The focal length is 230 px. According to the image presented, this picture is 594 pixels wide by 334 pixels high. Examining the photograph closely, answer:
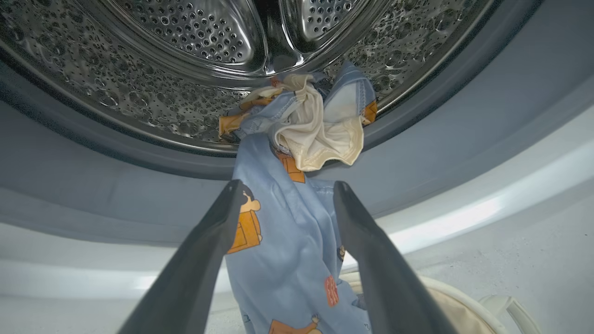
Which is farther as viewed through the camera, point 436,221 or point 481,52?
point 436,221

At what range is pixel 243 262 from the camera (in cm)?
16.8

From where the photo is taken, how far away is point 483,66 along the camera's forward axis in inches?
5.69

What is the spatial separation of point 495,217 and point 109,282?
0.361m

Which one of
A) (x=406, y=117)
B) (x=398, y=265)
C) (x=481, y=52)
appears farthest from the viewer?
(x=406, y=117)

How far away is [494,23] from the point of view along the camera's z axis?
0.133 m

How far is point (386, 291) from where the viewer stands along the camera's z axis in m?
0.061

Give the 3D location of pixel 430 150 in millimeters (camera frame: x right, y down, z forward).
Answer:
(107, -8, 179)

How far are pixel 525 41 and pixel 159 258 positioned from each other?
313mm

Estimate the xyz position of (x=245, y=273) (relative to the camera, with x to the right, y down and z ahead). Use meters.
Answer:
(-0.037, 0.083, 0.168)

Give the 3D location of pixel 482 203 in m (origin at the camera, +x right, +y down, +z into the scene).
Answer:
(0.174, 0.039, 0.207)

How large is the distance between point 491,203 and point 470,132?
0.315 ft

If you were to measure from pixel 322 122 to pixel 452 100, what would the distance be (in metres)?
0.104

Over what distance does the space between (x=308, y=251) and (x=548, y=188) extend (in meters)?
0.201

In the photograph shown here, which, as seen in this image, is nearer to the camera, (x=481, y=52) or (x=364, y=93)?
(x=481, y=52)

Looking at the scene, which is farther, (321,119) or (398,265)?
(321,119)

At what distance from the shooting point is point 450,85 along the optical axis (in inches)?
6.64

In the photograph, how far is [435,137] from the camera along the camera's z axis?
178mm

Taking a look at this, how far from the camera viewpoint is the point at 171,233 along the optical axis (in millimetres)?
176

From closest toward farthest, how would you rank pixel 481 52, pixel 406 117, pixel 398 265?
pixel 398 265 → pixel 481 52 → pixel 406 117

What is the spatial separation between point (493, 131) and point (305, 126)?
0.444 ft

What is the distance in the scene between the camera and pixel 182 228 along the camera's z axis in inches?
7.12

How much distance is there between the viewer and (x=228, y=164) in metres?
0.238
